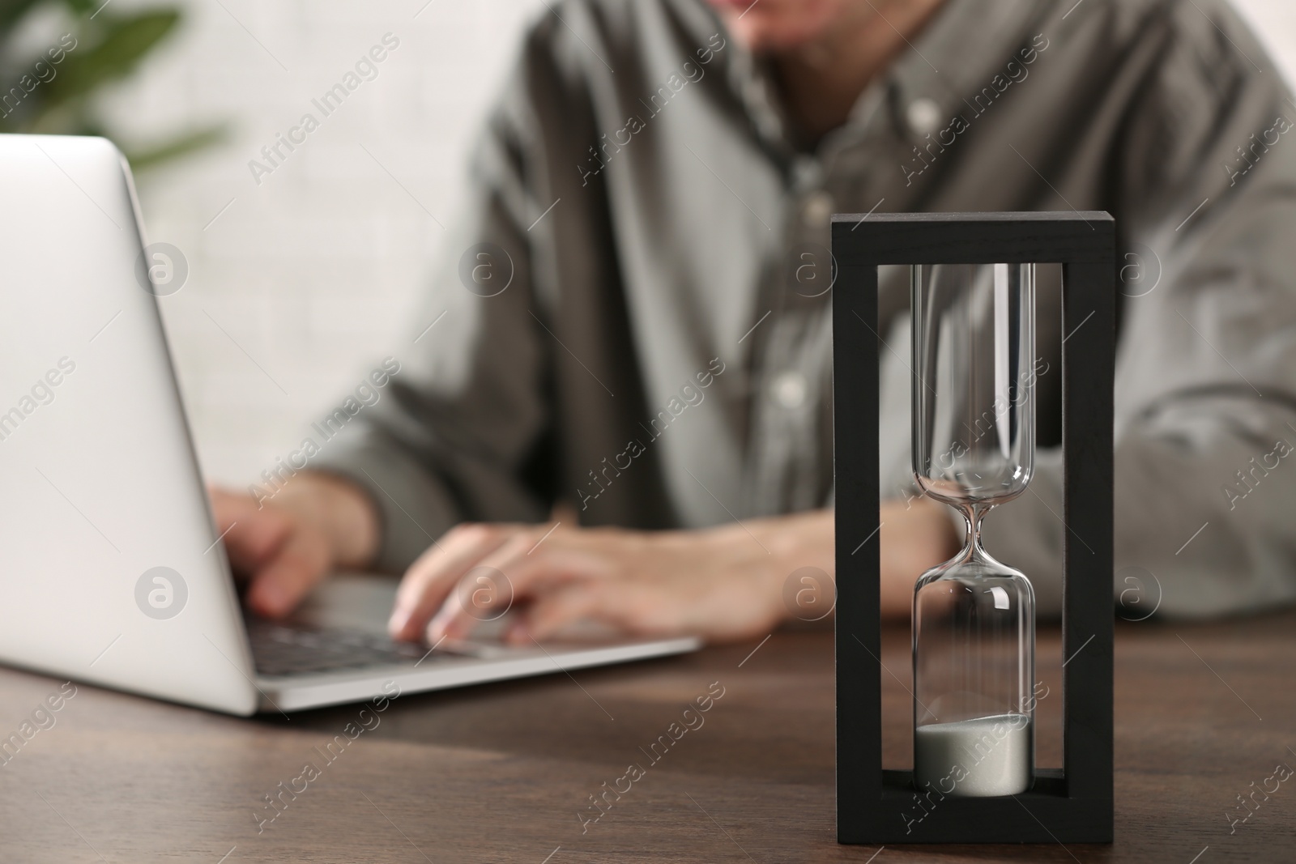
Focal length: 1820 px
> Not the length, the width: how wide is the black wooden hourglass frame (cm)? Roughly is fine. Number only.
7
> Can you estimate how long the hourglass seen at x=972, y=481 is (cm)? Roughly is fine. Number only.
15
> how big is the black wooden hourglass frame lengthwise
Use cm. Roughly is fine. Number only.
15
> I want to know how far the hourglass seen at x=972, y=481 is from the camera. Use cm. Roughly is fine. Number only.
45
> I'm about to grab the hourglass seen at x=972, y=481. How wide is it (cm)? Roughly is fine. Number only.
7
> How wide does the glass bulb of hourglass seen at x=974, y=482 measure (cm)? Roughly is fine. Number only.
3
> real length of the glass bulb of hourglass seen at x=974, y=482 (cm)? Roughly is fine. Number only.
13
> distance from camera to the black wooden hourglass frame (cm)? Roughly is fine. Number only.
45
